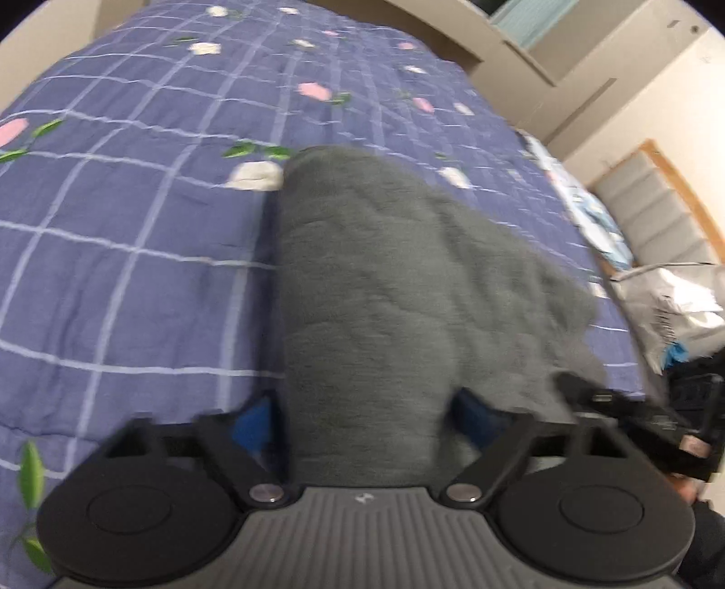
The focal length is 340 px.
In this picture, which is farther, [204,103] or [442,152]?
[442,152]

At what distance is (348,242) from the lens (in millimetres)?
145

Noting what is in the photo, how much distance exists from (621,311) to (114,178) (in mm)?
1024

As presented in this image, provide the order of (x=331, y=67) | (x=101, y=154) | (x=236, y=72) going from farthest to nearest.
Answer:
(x=331, y=67) → (x=236, y=72) → (x=101, y=154)

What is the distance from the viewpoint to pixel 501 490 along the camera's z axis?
62mm

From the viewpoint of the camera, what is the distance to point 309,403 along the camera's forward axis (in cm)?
12.4

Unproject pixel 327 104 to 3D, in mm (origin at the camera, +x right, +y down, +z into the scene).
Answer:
(-45, -247, 339)

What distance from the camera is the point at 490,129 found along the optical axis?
0.674 metres

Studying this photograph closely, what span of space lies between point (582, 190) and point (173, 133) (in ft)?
4.411

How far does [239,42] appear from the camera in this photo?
1.109ft

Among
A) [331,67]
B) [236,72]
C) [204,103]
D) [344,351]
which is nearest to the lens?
[344,351]

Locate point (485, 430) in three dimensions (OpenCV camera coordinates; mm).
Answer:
(42, 40, 107)

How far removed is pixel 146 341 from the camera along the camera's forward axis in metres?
0.138

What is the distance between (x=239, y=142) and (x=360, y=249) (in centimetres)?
17.7

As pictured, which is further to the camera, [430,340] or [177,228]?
[177,228]

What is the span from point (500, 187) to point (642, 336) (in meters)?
0.684

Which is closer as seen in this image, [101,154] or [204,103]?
[101,154]

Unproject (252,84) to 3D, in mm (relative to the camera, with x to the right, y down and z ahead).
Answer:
(-124, -250, 289)

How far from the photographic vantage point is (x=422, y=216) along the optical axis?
16.2 cm

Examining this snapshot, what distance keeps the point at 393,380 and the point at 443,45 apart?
6.036 feet

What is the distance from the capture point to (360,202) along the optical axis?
0.153 m

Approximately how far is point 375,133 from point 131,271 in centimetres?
32.1

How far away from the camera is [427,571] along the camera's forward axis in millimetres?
40
